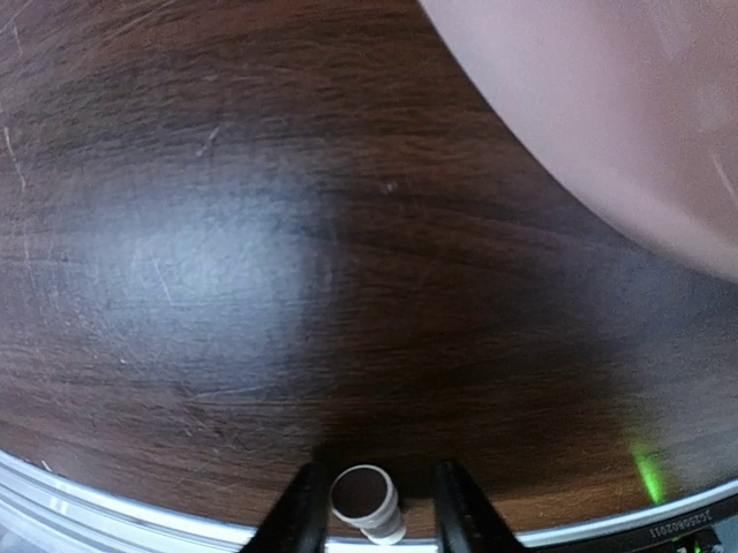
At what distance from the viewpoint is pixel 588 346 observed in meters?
0.073

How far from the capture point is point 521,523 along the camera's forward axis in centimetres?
10.0

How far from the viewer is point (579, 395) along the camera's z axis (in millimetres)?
78

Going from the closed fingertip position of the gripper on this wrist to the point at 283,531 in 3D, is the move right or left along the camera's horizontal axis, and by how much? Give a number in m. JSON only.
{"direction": "left", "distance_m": 0.019}

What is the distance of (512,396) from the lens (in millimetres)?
79

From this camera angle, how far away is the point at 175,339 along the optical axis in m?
0.078

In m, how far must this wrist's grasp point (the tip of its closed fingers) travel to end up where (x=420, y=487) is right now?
0.011

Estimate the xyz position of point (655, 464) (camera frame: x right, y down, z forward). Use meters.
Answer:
(0.087, 0.059, 0.089)

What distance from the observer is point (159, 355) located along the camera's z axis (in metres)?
0.081

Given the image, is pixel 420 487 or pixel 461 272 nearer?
pixel 461 272

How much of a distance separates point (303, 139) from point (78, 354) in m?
0.085

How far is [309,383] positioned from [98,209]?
59mm

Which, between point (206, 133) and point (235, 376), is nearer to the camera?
point (206, 133)

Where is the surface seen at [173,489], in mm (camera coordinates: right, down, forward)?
(-66, 71, 104)

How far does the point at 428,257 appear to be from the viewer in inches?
2.66

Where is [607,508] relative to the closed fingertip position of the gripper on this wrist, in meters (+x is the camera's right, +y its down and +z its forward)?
(0.076, 0.024, 0.006)

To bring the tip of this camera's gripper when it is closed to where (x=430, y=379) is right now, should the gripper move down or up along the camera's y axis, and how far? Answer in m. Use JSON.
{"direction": "up", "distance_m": 0.033}

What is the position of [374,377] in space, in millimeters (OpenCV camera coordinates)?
(0, 21, 78)

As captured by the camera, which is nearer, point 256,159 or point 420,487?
point 256,159

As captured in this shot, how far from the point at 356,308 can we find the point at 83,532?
21.7cm

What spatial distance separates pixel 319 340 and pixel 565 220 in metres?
0.051

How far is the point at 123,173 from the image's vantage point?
0.210ft

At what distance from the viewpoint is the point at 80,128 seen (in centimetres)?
6.0

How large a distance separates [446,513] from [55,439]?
0.458 feet

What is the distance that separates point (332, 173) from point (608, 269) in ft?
0.177
